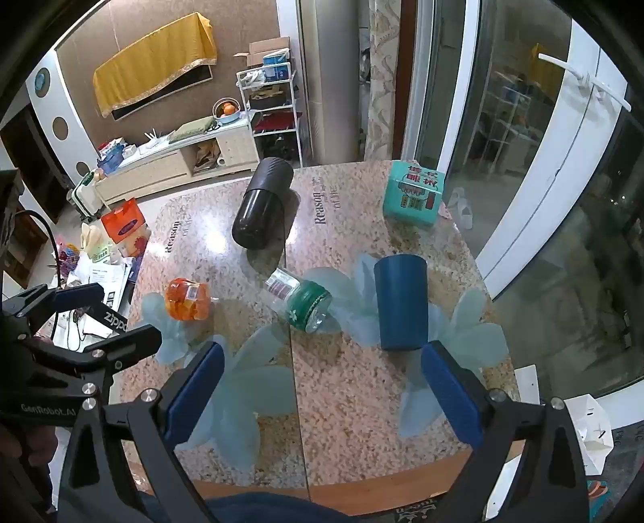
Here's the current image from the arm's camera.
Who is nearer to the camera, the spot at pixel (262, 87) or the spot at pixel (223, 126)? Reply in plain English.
It's the spot at pixel (262, 87).
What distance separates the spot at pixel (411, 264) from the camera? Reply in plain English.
The spot at pixel (411, 264) sits about 0.297 metres away.
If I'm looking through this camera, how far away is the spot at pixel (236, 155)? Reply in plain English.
The camera is 1.590 metres from the spot at pixel (236, 155).
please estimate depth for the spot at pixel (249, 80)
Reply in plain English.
It's about 1.085 metres away.
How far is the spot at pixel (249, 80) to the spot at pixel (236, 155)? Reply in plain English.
0.613 metres
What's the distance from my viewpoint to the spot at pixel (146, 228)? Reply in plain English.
The depth is 0.780 metres.
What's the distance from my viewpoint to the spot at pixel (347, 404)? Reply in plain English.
About 0.281 metres from the camera.
